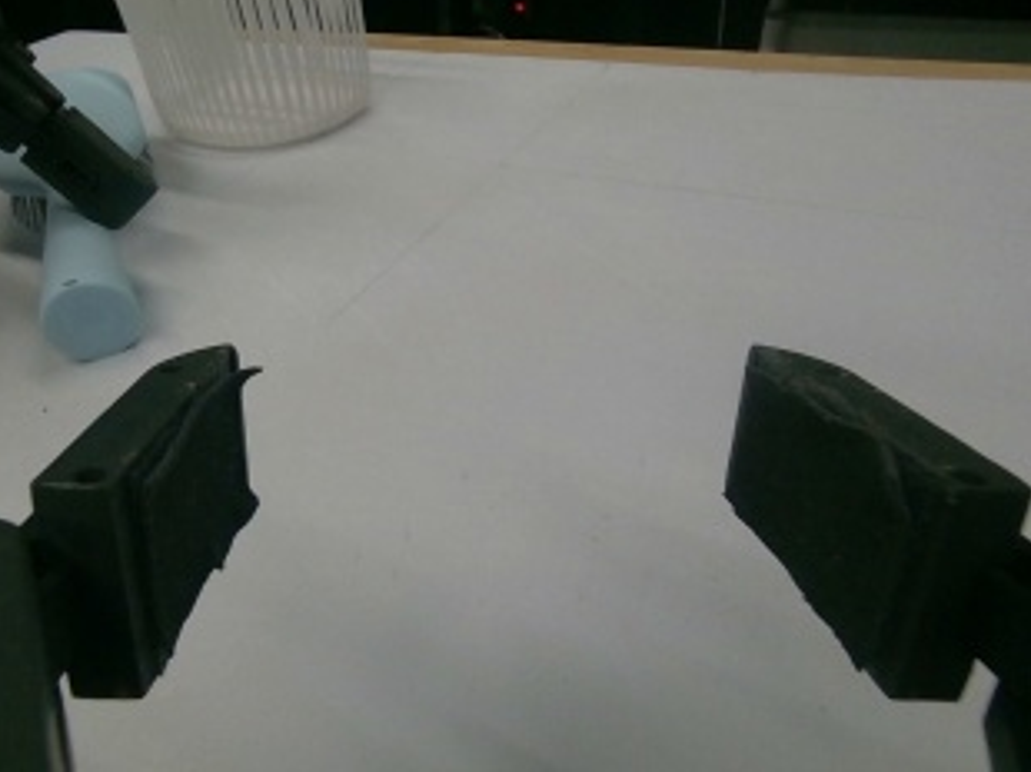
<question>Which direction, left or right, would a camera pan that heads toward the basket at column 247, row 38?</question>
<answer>left</answer>
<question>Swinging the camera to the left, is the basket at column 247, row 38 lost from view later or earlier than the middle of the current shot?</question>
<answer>later</answer>
